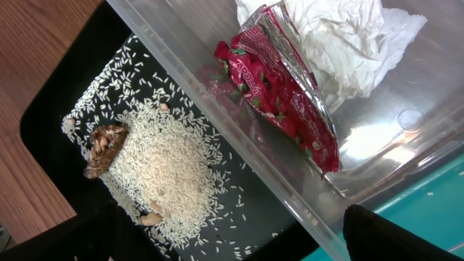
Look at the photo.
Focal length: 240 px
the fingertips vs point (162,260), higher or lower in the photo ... higher
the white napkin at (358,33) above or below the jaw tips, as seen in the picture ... above
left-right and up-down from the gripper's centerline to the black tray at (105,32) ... left: 12 cm / up: 6 cm
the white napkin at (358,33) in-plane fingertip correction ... right: 9 cm / up: 6 cm
